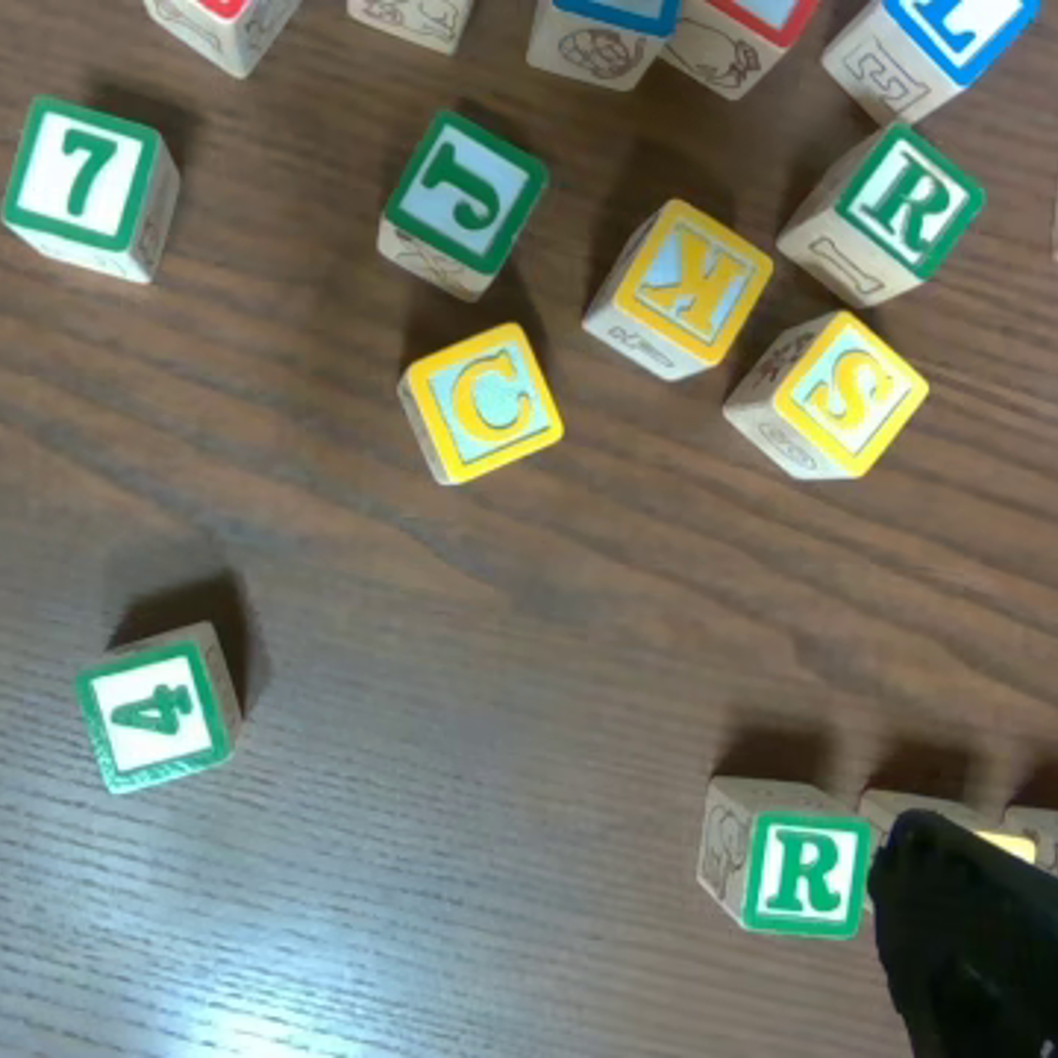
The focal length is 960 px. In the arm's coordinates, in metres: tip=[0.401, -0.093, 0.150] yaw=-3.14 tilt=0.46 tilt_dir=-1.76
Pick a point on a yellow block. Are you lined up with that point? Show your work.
Yellow block: at (474, 392)
Going straight down, the gripper lands at: (343, 655)
Error right in the image ≈ 0.028 m
Error up in the image ≈ 0.065 m
Image right, in the arm's axes = (cos(yaw), sin(yaw)) = (cos(-3.14), sin(-3.14)) = (-1.000, -0.002)
Image up, in the arm's axes = (-sin(yaw), cos(yaw)) = (0.002, -1.000)
Move = error right * image right + error up * image up = 0.028 * (-1.000, -0.002) + 0.065 * (0.002, -1.000) = (-0.028, -0.065) m
Target = tip + move = (0.401, -0.093) + (-0.028, -0.065) = (0.373, -0.158) m
Length of the move = sqrt((-0.028)^2 + (-0.065)^2) = 0.071 m
Lined up (within 0.02 m)? 0.071 >= 0.02, so no
